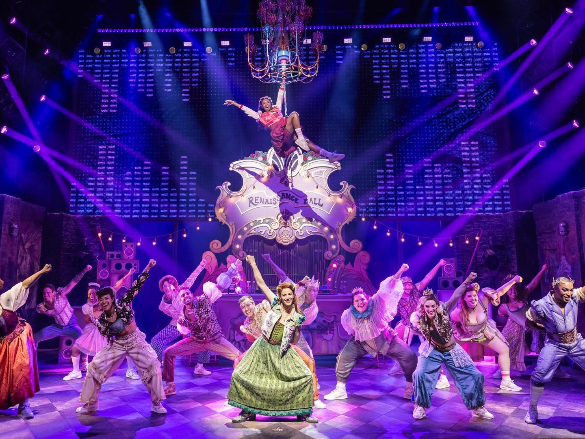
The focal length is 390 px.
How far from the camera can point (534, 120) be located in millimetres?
8438

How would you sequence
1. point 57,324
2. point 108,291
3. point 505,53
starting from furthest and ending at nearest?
point 505,53
point 57,324
point 108,291

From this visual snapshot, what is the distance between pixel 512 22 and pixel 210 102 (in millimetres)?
7177

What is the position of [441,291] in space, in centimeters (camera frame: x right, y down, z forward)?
(298, 144, 789)

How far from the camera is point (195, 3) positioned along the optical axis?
9.20 metres

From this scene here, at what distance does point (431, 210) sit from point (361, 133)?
2.44 m

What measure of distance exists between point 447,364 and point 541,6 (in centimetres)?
814

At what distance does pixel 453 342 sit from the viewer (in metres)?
4.47

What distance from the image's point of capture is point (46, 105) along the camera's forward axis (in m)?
8.61

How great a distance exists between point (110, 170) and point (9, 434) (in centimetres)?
630

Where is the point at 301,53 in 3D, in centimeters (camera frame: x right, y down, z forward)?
(21, -402, 945)

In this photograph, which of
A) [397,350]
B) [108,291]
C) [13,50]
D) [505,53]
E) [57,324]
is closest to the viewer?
[108,291]

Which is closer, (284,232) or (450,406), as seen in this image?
(450,406)

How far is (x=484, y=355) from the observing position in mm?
7297

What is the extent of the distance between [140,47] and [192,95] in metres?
1.75

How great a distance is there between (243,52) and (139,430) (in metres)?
8.52

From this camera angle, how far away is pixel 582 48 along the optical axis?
7.57 metres

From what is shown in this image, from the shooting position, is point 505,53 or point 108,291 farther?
point 505,53

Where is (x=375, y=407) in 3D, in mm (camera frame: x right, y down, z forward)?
(1012, 2288, 4772)

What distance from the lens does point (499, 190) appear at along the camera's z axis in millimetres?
8859

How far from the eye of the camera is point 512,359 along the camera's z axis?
6.41 metres

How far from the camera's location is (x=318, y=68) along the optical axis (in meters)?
9.76
